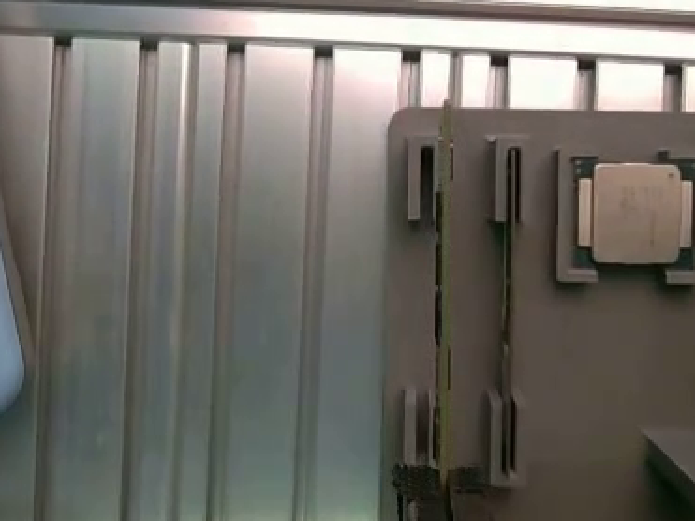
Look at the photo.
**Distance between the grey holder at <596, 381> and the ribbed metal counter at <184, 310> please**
~18.7 cm

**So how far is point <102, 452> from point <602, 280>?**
~23.9 cm

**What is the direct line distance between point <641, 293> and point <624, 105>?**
~8.5 cm

